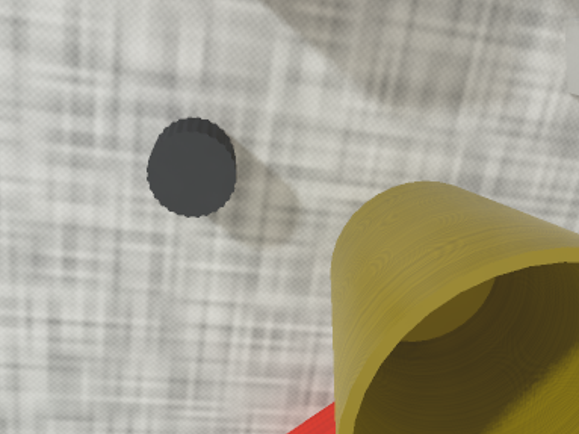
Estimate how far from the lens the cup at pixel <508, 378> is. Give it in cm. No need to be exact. 19 cm
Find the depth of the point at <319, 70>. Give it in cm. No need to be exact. 19 cm
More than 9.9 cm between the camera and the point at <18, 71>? yes
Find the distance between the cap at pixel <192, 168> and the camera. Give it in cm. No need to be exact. 18 cm
